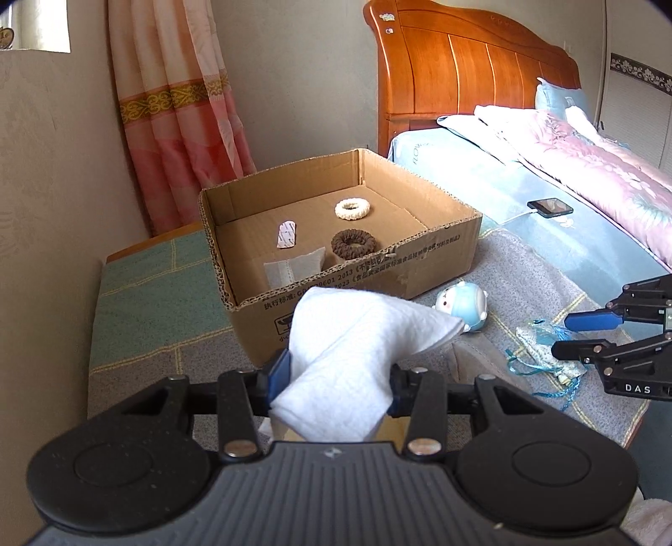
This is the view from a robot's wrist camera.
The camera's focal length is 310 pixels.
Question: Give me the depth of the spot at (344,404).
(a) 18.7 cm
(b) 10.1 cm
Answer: (b) 10.1 cm

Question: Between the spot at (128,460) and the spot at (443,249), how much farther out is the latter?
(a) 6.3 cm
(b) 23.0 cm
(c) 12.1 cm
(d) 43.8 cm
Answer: (b) 23.0 cm

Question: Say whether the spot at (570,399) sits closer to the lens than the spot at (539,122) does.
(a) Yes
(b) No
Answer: (a) Yes

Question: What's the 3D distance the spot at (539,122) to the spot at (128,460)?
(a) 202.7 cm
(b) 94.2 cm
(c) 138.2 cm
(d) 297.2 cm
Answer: (c) 138.2 cm

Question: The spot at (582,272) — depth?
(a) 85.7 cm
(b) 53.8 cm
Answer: (b) 53.8 cm

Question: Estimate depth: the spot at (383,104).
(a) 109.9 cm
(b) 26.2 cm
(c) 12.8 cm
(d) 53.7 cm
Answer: (a) 109.9 cm

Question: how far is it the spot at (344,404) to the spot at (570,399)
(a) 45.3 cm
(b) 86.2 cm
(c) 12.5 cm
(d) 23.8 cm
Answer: (d) 23.8 cm

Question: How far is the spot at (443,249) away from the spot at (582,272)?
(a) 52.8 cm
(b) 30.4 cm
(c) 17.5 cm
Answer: (a) 52.8 cm

